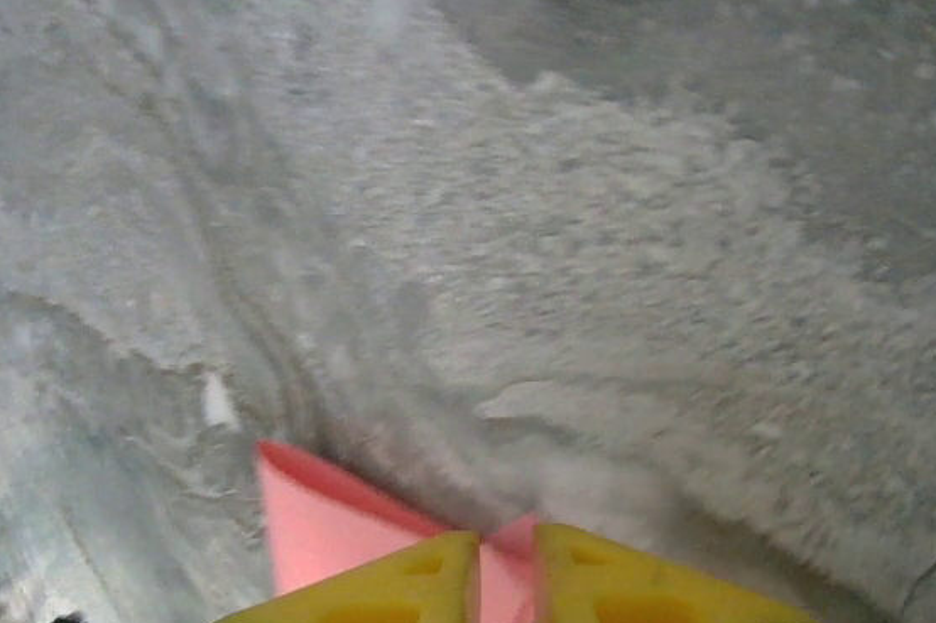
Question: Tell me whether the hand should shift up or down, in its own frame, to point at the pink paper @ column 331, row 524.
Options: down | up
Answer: down

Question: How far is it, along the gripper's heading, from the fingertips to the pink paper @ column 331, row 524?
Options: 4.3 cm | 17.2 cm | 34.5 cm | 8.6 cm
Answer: 4.3 cm

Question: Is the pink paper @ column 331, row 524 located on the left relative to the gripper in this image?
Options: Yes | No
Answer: Yes

